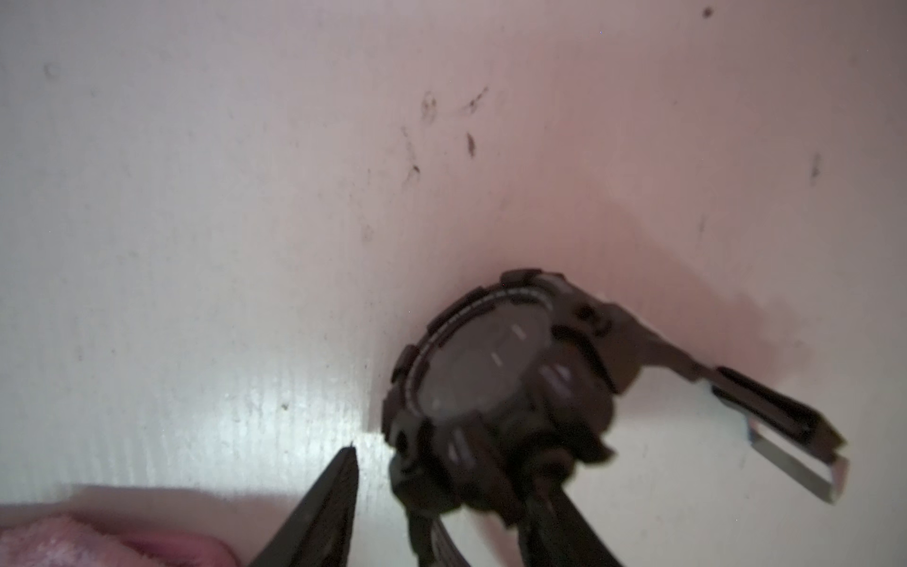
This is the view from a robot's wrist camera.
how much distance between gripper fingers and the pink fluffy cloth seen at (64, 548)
The Euclidean distance from the gripper fingertips to the pink fluffy cloth is 12.6 centimeters.
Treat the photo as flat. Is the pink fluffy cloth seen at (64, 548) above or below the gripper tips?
The pink fluffy cloth seen at (64, 548) appears below the gripper tips in the photo.
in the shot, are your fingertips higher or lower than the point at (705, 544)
In the shot, the fingertips appear higher than the point at (705, 544).
